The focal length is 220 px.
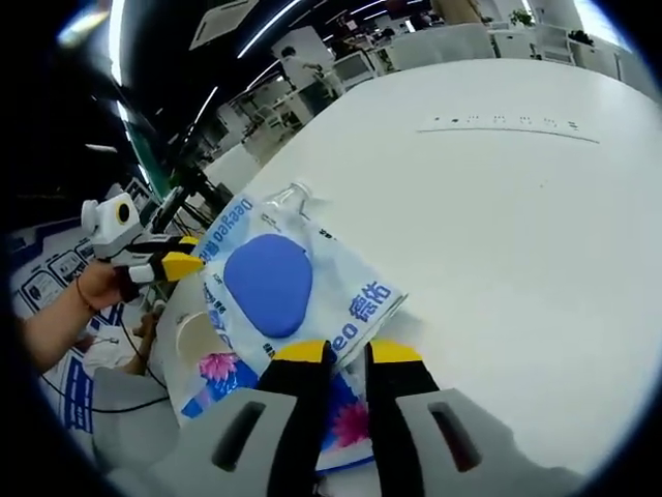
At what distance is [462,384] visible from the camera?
0.315 feet

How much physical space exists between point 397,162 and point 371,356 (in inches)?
9.57

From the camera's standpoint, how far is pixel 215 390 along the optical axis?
114 millimetres

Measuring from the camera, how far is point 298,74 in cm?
264.1

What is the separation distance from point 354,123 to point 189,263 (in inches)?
16.88

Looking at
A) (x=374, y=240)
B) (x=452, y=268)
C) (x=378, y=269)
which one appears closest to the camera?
(x=452, y=268)

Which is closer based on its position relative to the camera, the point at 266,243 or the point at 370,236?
the point at 266,243

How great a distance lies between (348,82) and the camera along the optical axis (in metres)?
2.178

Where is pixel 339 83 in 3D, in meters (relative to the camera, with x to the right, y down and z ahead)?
(-0.042, -1.995, 2.226)

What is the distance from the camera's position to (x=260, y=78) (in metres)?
3.807

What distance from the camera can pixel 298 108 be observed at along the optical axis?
351.2cm

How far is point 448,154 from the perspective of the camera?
0.226 metres

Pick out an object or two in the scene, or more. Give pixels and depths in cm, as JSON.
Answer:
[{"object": "wipes pack", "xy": [284, 294], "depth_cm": 15.3}]

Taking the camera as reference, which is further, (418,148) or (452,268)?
(418,148)

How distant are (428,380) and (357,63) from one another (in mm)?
2831

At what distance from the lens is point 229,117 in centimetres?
408.2

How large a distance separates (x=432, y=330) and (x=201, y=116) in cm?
578.9

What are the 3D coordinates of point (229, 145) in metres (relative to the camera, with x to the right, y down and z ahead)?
(-1.629, -1.374, 2.594)
